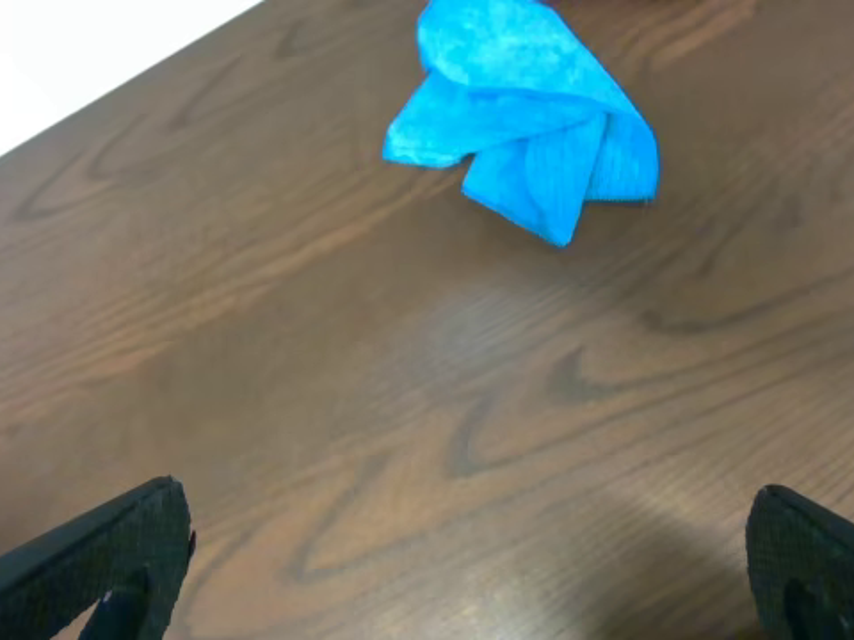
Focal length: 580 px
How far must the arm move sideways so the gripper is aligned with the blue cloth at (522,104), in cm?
Right: 4.6 cm.
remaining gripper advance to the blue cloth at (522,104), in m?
0.431 m.
